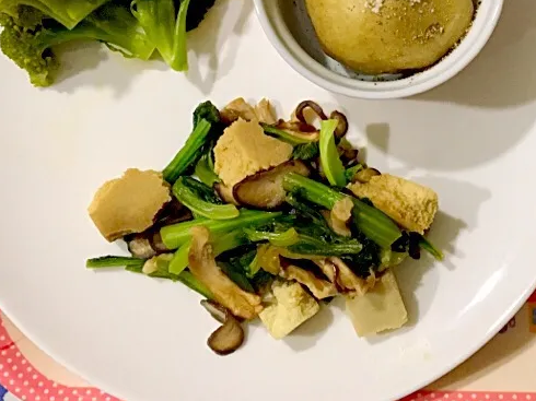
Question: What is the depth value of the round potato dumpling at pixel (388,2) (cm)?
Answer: 43.8 cm

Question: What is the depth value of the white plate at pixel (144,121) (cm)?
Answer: 47.1 cm

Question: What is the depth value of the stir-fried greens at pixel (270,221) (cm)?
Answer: 46.0 cm

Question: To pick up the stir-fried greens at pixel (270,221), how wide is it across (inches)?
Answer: 5.1 in

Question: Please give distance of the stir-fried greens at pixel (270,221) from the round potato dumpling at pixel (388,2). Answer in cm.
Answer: 9.5 cm

